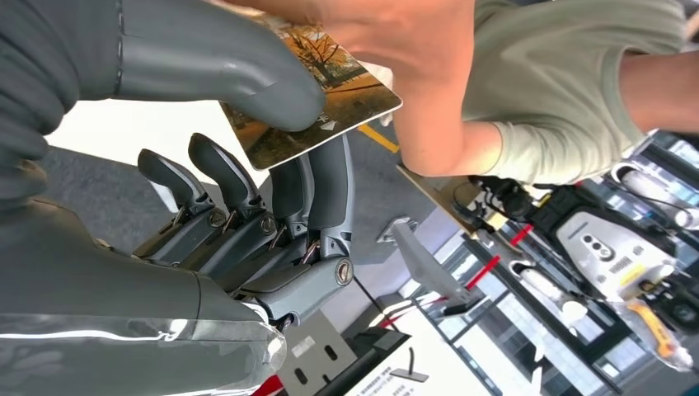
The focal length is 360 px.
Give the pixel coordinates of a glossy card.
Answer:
(356, 101)

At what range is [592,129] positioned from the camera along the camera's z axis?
0.512 meters

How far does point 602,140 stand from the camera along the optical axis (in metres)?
0.515

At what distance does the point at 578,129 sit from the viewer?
0.513 m
